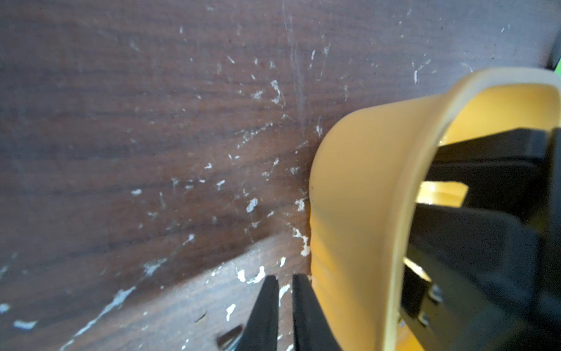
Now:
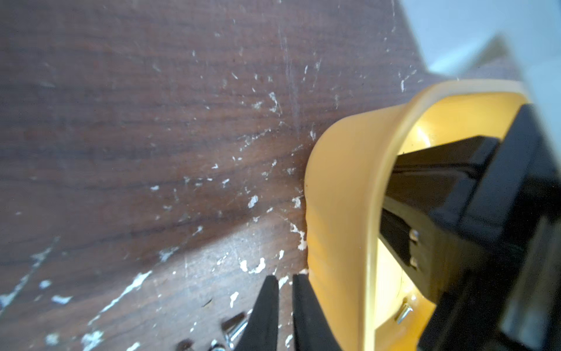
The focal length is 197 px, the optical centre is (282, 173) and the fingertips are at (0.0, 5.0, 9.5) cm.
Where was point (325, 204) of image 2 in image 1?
[336, 210]
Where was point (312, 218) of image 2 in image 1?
[317, 222]
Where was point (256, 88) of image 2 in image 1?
[256, 75]
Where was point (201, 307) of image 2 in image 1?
[194, 322]
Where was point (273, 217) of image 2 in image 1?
[274, 221]
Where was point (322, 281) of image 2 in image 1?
[326, 289]
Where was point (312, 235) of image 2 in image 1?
[316, 240]
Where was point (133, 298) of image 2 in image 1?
[113, 318]
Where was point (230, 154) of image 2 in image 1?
[226, 152]
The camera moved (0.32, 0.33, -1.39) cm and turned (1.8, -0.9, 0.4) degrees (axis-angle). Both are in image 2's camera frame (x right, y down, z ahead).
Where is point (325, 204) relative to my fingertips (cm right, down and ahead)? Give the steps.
In image 1: (336, 210)
Lens distortion: small
Corrected for the turn = (336, 210) rotated by (-1.8, 0.9, -0.4) degrees = (340, 216)
Shift in x = 340 - 325 = 15 px
Pixels from centre = 340 - 282 = 58 px
Depth = (focal length · move right - pixels from centre · move ahead) / shift = (197 · 0.32 - 58 · (-1.39)) / 15 = (63.04 - (-80.62)) / 15 = 143.66 / 15 = 9.6 cm
Right of the camera = (x - centre x) · depth / focal length = (325 - 282) · 9.6 / 197 = 2.1 cm
Down from the camera = (y - centre y) · depth / focal length = (204 - 173) · 9.6 / 197 = 1.5 cm
From the fingertips = (right, down, depth) - fingertips = (2.1, 1.5, 9.6) - (0.0, 5.0, 9.5) = (2.1, -3.5, 0.1) cm
Between the fingers? no
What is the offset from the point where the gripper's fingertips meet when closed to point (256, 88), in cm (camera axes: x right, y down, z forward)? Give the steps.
In image 1: (256, 75)
Lens distortion: small
Corrected for the turn = (256, 75) rotated by (-1.8, 0.9, -0.4) degrees = (259, 83)
Shift in y = 83 - 88 = -5 px, too small to triangulate
Depth ≈ 10.9 cm
Right of the camera ≈ -1.5 cm
Down from the camera ≈ -4.4 cm
From the fingertips = (right, down, depth) - fingertips = (-1.5, -4.4, 10.9) - (0.0, 5.0, 9.5) = (-1.5, -9.4, 1.4) cm
Between the fingers? no
